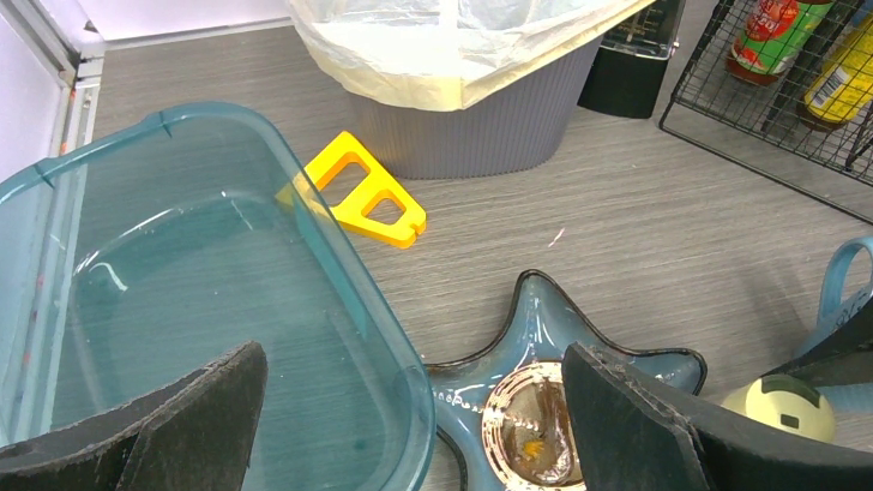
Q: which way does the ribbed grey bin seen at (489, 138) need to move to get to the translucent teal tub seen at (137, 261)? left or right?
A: left
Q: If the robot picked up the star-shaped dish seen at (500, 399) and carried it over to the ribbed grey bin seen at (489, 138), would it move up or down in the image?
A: up
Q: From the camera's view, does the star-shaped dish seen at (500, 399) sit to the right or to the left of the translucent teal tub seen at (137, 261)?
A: right
